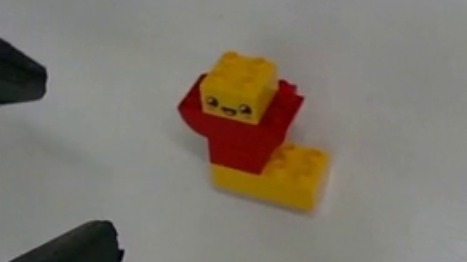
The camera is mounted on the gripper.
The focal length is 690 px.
> What does the yellow brick at (240, 85) measure across? I need it in millimeters. Leave out the unit.
36
> If I'm looking through this camera, how far away is the yellow brick at (240, 85)? I need it in millimeters. Leave out the unit.
355
